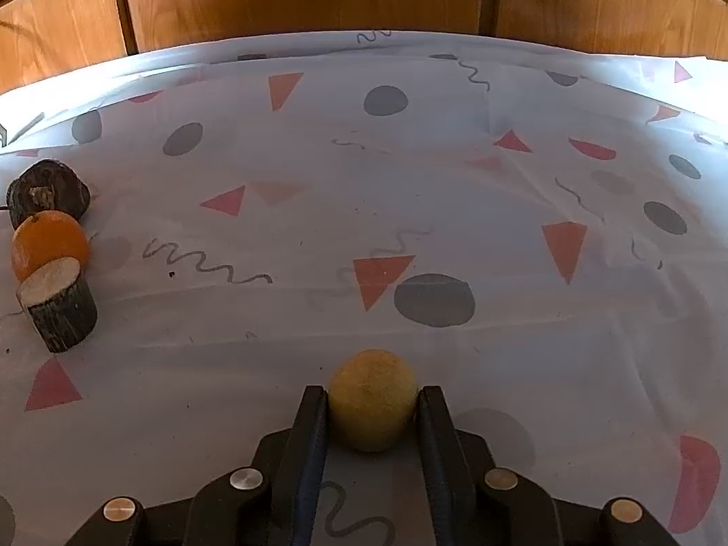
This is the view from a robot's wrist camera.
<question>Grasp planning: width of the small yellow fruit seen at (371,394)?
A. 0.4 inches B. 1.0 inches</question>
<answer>B</answer>
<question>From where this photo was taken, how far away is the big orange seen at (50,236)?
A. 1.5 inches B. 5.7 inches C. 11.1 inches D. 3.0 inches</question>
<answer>B</answer>
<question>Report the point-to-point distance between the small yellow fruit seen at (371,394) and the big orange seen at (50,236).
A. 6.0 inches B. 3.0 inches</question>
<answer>A</answer>
